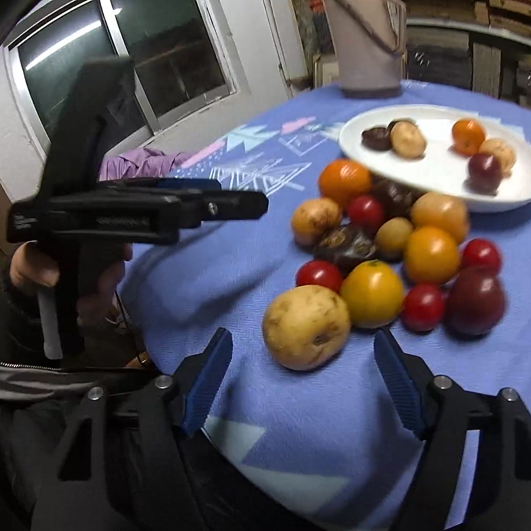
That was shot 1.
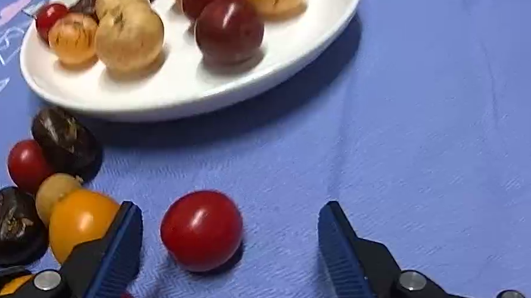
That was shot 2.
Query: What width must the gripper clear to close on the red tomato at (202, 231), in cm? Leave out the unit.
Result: 3.2
